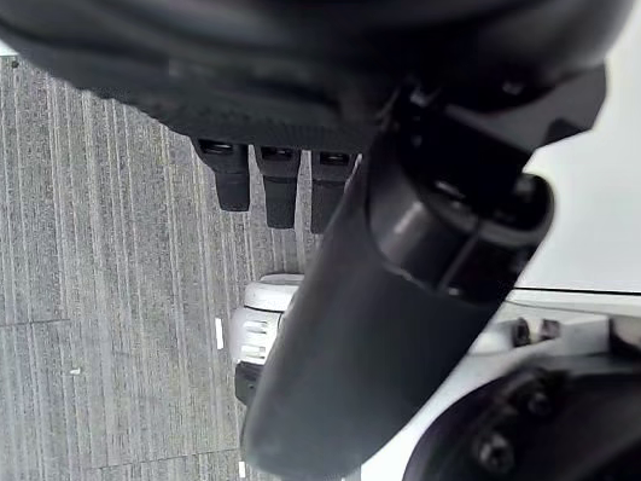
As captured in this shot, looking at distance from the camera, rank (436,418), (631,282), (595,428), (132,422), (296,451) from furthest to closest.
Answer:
1. (132,422)
2. (631,282)
3. (436,418)
4. (296,451)
5. (595,428)

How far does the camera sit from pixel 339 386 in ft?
0.206

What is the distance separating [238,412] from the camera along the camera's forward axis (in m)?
0.582

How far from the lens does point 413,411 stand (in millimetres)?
64

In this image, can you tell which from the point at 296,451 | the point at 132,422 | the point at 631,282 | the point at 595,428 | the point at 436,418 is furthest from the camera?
the point at 132,422

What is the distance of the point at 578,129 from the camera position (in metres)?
0.062

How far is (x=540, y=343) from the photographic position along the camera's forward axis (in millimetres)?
95

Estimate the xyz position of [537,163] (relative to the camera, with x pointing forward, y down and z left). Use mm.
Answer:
(389, -84, -239)

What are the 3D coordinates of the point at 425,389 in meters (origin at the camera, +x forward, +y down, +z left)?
(0.061, 0.025, -0.018)

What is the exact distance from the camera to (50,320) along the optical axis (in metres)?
0.587

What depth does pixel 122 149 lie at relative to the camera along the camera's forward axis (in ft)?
1.969

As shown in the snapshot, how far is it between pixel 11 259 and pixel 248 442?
68.6 cm

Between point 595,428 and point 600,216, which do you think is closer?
point 595,428

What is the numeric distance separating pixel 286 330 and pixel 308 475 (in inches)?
1.33

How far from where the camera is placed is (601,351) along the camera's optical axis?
9.7 cm

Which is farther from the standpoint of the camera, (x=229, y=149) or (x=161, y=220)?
(x=161, y=220)

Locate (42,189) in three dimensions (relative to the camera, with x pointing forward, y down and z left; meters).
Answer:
(0.595, -0.080, 0.430)

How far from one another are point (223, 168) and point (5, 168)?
2.141 ft

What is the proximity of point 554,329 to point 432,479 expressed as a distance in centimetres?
5.0

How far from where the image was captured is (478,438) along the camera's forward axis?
57 millimetres

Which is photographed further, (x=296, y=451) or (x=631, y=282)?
(x=631, y=282)

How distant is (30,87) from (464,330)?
76.3 cm
